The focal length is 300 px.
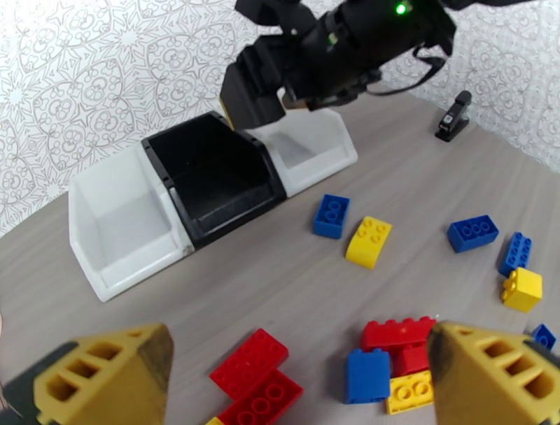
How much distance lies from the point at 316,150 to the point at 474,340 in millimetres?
393

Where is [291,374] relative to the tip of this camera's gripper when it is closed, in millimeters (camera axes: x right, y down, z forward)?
(-5, 95, 122)

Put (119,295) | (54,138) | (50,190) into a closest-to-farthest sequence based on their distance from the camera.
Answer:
(119,295) < (54,138) < (50,190)

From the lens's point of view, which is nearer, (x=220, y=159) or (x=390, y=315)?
(x=390, y=315)

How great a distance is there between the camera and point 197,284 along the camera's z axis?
0.280m

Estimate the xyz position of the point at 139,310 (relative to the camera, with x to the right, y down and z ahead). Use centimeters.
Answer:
(-16.1, 11.1, 25.4)

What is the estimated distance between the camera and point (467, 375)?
6.1 cm

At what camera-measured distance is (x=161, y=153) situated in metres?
0.376

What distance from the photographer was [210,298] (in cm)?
26.9

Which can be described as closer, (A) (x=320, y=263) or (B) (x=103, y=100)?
(A) (x=320, y=263)

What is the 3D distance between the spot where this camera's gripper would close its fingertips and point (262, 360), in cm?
13.9

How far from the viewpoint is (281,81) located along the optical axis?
200 mm

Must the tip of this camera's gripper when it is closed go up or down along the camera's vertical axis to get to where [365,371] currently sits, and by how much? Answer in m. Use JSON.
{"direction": "down", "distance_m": 0.076}

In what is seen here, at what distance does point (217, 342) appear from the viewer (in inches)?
9.20

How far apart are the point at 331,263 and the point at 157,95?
44.7 cm

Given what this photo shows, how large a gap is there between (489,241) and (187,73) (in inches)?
22.89

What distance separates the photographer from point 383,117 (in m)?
0.541

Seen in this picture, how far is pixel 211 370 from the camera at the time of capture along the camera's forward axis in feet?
0.698

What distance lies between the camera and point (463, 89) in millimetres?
577

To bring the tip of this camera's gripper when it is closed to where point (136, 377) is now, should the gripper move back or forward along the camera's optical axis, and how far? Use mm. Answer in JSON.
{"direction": "back", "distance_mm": 26}

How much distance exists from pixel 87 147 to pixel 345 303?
1.687 feet

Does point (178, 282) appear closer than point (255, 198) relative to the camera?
Yes

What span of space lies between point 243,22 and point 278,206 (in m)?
0.421

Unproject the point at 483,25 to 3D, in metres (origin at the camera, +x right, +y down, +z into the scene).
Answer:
(0.425, -0.401, 0.444)

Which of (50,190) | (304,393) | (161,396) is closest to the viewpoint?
(161,396)

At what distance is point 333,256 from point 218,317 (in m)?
0.133

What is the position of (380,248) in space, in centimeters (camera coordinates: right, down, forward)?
(8.7, 4.6, 28.5)
